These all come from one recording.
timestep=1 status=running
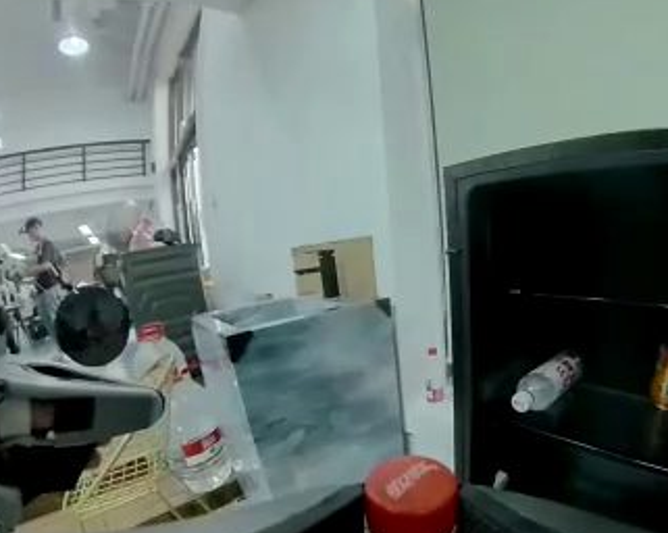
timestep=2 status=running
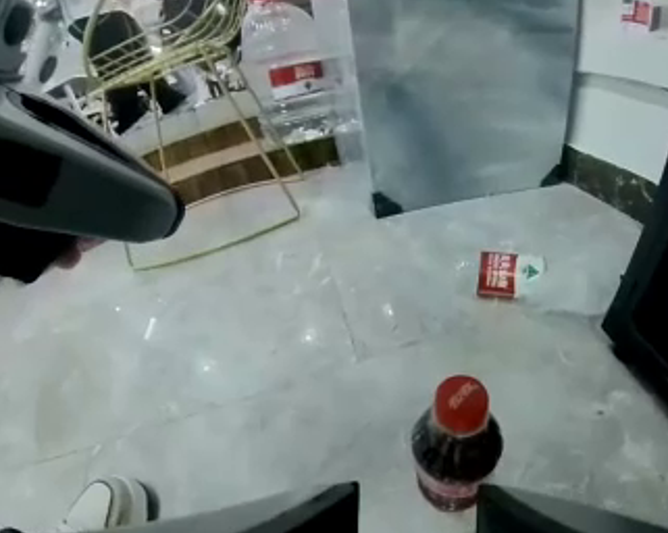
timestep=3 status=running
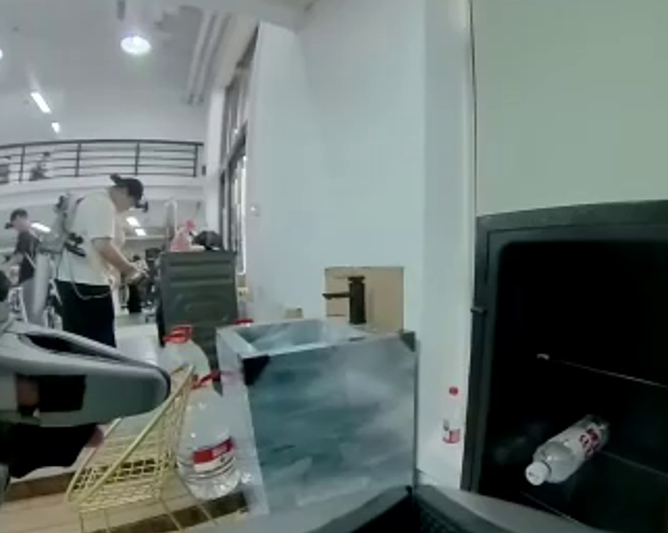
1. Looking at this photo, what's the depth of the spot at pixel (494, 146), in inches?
Around 37.5 in
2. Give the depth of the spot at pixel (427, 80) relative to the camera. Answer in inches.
Around 37.6 in
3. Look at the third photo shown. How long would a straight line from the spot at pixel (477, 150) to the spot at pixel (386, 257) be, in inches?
Around 19.6 in
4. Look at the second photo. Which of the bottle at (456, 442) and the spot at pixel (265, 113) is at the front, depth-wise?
The bottle at (456, 442)
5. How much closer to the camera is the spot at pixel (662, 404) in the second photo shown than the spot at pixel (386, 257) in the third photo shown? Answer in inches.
35.4 in
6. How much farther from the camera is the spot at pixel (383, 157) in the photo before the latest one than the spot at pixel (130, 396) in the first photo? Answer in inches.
17.5 in
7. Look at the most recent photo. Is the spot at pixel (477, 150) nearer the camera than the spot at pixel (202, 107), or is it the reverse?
The spot at pixel (477, 150)
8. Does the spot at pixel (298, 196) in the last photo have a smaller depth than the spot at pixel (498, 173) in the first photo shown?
No
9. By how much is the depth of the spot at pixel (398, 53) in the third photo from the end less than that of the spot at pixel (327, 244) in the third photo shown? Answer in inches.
18.7 in
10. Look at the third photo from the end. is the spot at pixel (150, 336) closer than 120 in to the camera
Yes
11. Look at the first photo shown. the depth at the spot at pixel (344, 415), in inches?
Around 34.9 in
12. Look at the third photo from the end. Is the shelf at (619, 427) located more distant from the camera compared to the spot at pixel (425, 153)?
No
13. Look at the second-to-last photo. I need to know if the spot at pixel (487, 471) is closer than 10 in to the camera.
Yes
